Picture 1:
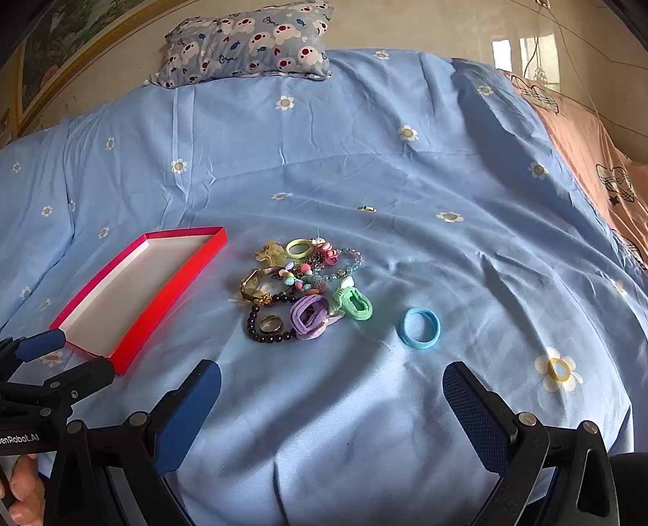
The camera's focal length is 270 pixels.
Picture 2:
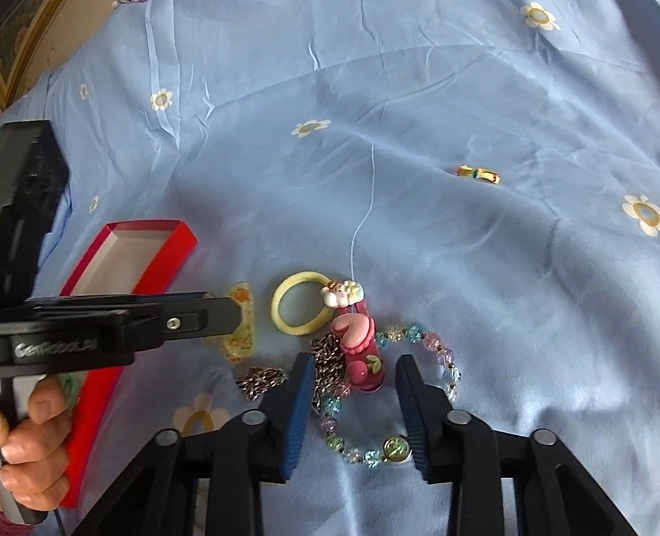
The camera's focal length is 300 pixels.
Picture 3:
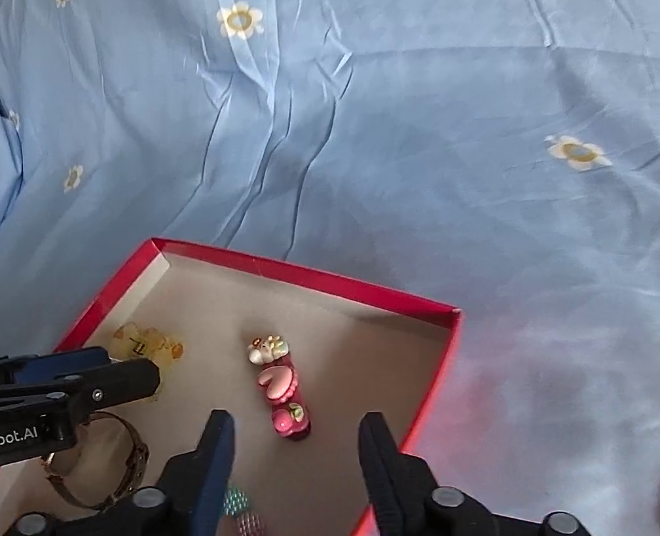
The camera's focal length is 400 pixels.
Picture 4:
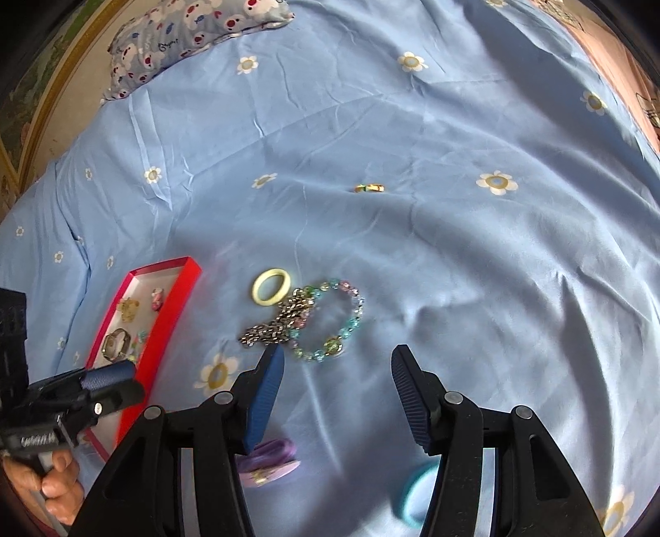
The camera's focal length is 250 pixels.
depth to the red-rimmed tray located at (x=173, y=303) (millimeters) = 263
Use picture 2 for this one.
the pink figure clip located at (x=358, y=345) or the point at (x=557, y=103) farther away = point at (x=557, y=103)
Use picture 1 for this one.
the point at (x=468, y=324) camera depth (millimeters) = 206
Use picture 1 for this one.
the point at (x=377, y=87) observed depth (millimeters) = 586
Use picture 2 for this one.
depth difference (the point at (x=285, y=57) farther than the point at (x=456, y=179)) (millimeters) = 180
